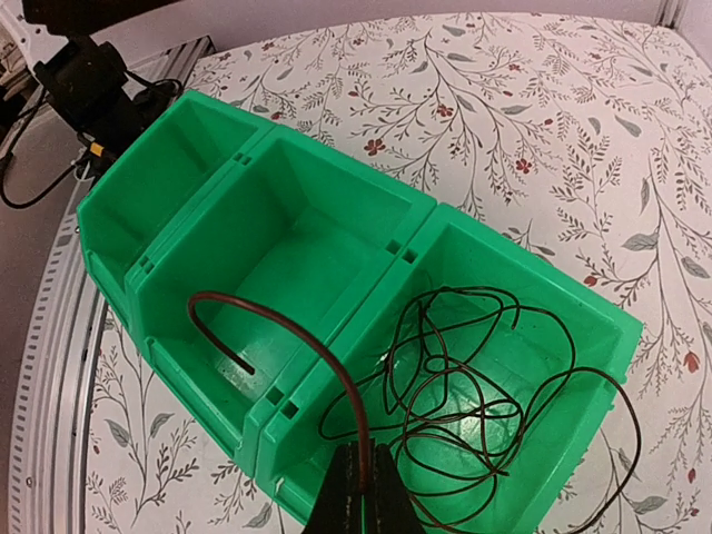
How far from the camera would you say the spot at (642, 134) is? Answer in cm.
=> approximately 27.5 cm
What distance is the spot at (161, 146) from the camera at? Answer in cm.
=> approximately 28.2 cm
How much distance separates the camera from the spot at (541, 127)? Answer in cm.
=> approximately 29.5 cm
